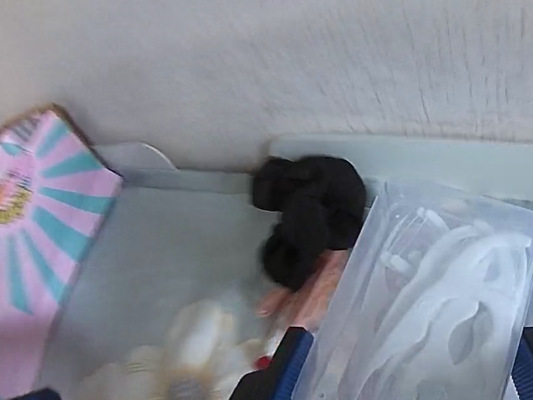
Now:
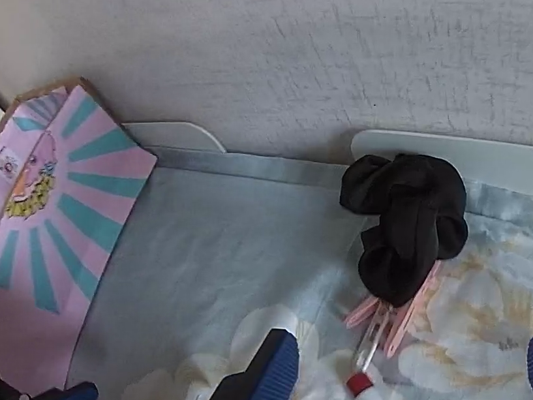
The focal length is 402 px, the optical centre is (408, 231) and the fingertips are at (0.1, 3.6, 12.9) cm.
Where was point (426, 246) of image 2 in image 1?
[311, 234]
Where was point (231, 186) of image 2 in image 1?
[179, 199]
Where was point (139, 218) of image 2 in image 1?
[104, 233]
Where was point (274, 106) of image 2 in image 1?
[217, 120]
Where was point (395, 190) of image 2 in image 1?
[289, 185]
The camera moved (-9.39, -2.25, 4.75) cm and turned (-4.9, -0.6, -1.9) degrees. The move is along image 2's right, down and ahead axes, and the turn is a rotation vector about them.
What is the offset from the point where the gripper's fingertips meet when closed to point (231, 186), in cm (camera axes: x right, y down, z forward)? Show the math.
Same point in image 1: (179, 199)
Lens distortion: too large to triangulate
Depth by eye ≈ 23.8 cm
Right of the camera ≈ -11.3 cm
Down from the camera ≈ -2.9 cm
From the fingertips = (right, down, depth) − fingertips = (-11.3, -2.9, 23.8) − (0.1, 3.6, 12.9) = (-11.4, -6.5, 10.9) cm
Would closing now pinch that exact spot? no
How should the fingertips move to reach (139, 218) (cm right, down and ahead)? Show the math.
Same point in image 1: (104, 233)
Lens distortion: too large to triangulate
Depth by eye ≈ 24.3 cm
Right of the camera ≈ -19.4 cm
Down from the camera ≈ -0.9 cm
From the fingertips = (right, down, depth) − fingertips = (-19.4, -0.9, 24.3) − (0.1, 3.6, 12.9) = (-19.5, -4.5, 11.4) cm
Would closing now pinch that exact spot? no
